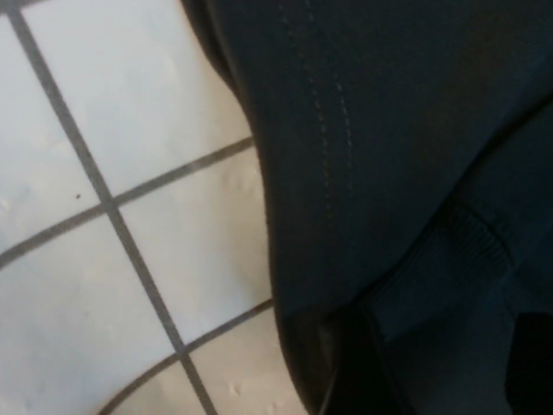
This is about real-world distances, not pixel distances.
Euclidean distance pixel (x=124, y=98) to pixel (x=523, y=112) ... 4 inches.
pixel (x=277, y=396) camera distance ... 5 inches.
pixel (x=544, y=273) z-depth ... 6 inches.
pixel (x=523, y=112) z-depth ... 6 inches.
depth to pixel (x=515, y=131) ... 5 inches.
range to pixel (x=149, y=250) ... 4 inches.
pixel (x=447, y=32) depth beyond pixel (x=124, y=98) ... 1 inch.
